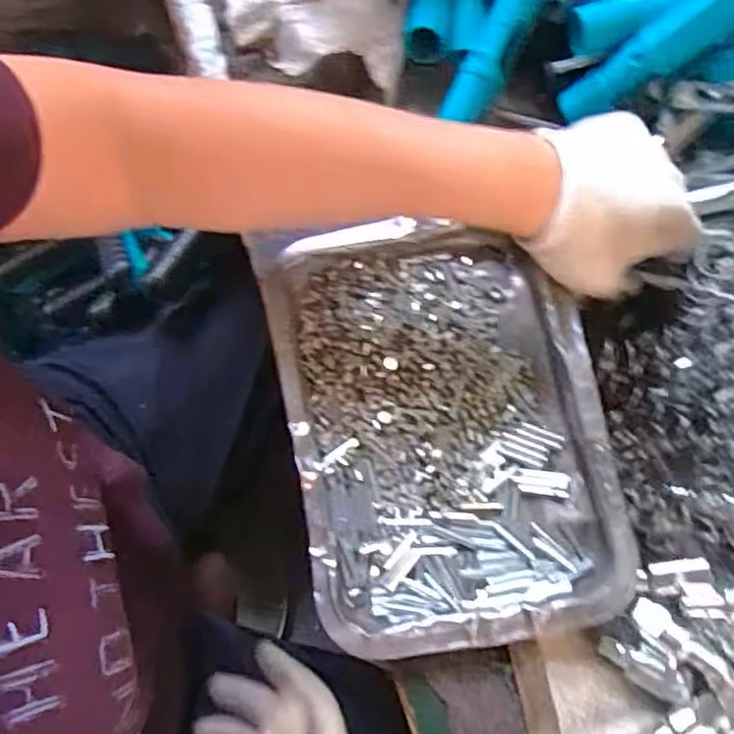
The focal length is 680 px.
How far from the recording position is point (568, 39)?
467mm

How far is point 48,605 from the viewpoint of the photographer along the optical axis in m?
0.310

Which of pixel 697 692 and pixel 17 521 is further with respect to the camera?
pixel 697 692

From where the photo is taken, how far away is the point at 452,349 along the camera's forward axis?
1.449ft

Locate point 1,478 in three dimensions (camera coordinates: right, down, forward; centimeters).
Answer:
(-16.0, 4.9, 29.8)

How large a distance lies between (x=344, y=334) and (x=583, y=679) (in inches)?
9.93

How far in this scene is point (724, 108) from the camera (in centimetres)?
43.1

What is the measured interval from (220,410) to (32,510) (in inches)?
11.03

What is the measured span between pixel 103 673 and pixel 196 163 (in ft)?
0.829

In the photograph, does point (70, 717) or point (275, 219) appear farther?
point (275, 219)

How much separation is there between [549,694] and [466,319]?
0.751 ft

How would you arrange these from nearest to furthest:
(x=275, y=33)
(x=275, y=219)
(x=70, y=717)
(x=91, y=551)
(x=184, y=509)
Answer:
(x=70, y=717), (x=91, y=551), (x=275, y=219), (x=275, y=33), (x=184, y=509)

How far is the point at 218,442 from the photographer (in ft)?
1.937

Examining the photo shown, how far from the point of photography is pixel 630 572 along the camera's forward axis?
38.3 centimetres

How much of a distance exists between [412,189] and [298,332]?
5.27 inches

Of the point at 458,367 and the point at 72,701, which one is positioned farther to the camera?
the point at 458,367

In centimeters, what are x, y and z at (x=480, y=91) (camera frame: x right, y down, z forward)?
(7.8, -18.9, 46.7)

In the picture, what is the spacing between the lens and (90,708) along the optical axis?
30.9 cm

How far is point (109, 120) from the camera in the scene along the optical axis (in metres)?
0.331

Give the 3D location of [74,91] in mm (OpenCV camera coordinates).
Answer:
(-142, -134, 332)

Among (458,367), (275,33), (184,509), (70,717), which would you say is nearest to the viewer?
(70,717)

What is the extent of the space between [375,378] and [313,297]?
69 millimetres

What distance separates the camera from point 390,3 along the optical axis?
1.585 feet
